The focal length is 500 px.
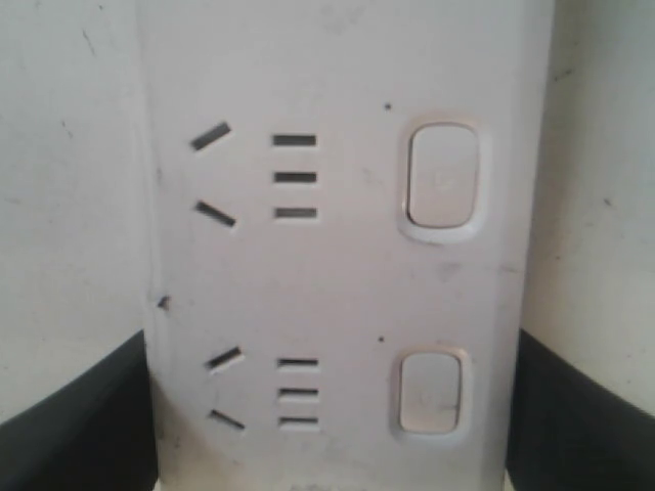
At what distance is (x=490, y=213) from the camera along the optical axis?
7.3cm

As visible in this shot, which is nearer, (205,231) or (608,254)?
(205,231)

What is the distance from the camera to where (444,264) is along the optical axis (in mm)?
75

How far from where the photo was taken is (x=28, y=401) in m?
0.13

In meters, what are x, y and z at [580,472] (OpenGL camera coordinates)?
(0.036, -0.035, -0.071)

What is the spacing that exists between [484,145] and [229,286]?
4.3cm

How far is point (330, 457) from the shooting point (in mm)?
89

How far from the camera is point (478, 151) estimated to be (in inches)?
2.79

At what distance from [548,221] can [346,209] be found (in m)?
0.06

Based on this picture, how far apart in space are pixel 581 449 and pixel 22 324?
0.397 ft

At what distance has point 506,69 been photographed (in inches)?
2.86

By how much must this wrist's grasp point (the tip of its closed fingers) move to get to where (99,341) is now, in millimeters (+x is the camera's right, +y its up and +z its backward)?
(-56, 3, -2)

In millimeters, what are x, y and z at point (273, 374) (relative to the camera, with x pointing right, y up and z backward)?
(-8, -24, -81)

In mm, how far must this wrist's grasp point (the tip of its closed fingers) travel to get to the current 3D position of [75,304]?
62

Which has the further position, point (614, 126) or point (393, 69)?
point (614, 126)

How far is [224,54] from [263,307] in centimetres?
3.8

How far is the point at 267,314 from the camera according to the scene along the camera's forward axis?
78 millimetres

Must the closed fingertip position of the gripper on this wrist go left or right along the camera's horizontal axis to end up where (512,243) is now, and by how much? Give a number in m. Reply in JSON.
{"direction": "right", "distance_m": 0.026}

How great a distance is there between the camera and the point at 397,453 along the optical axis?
67 millimetres

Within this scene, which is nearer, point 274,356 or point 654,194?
point 274,356

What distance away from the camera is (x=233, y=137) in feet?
0.23

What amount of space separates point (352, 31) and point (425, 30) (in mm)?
10

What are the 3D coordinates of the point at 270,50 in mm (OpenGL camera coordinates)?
(-8, 25, -73)
